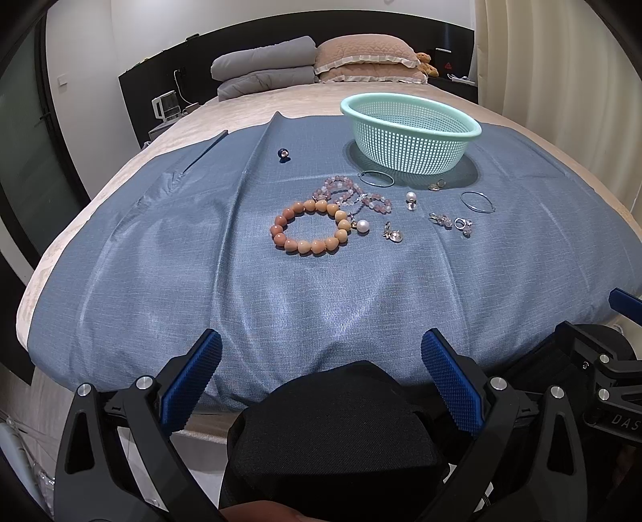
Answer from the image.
jewelry visible = Yes
point (378, 223) depth = 22.1 centimeters
